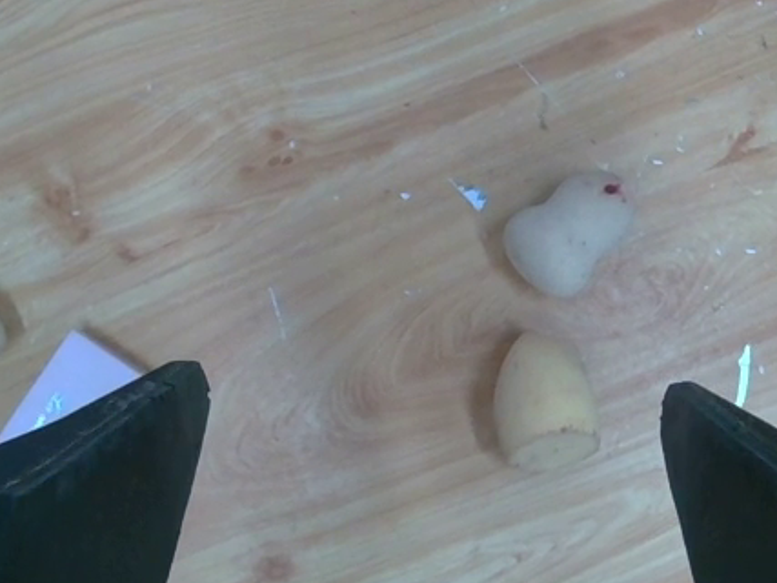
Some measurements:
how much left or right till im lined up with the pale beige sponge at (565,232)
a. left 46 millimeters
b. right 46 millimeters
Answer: b
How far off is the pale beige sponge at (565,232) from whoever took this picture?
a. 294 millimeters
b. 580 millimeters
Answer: a
